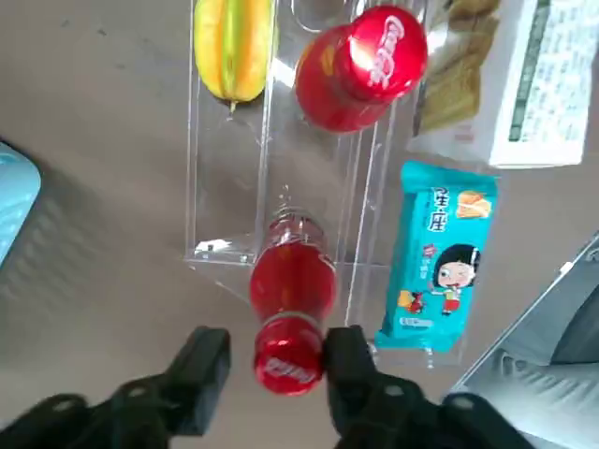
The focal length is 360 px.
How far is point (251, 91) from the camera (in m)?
0.313
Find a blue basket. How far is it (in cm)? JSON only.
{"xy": [20, 175], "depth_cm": 33.3}
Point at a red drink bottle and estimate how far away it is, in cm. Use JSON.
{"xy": [365, 63], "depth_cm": 11.1}
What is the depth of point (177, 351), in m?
0.427
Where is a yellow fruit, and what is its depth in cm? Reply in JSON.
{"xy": [231, 28], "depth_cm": 27.8}
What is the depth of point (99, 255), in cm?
39.2
